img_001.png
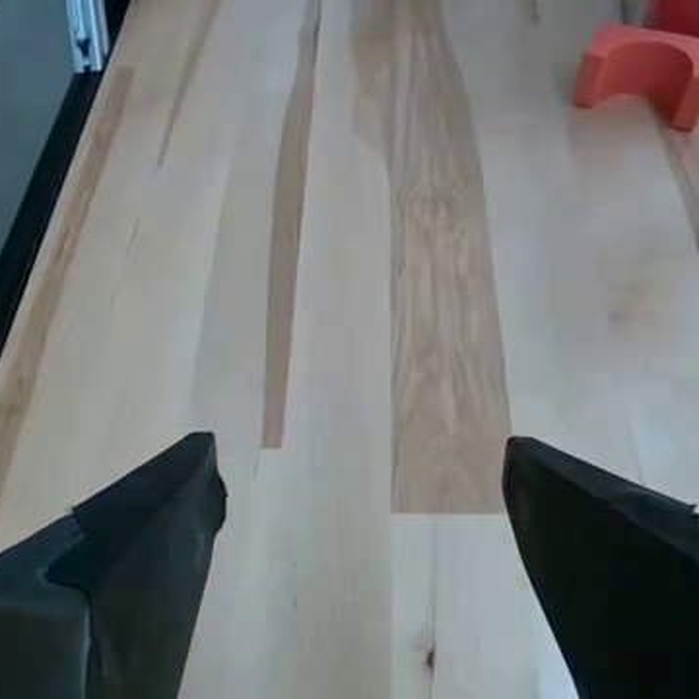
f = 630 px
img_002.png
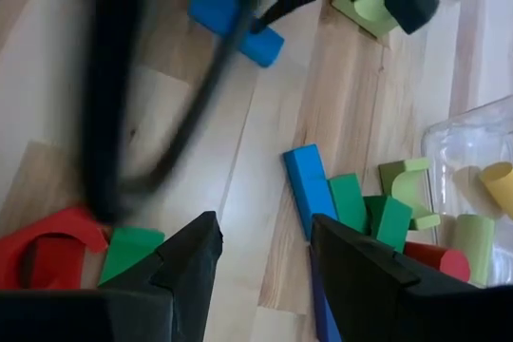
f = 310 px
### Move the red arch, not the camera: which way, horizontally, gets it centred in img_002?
right

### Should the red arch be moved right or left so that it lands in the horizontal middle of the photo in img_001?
left

